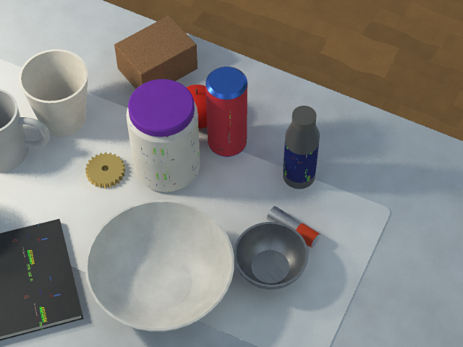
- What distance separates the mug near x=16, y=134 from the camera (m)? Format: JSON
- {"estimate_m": 1.37}
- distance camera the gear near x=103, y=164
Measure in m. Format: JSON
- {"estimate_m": 1.41}
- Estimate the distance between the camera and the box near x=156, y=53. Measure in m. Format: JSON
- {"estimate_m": 1.46}
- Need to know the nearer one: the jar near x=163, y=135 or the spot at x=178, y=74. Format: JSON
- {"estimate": "jar near x=163, y=135"}
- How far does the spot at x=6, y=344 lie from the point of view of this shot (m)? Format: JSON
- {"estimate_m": 1.28}
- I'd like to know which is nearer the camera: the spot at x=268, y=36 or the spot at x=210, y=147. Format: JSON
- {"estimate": "spot at x=210, y=147"}
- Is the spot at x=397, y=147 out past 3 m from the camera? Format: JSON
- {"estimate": false}
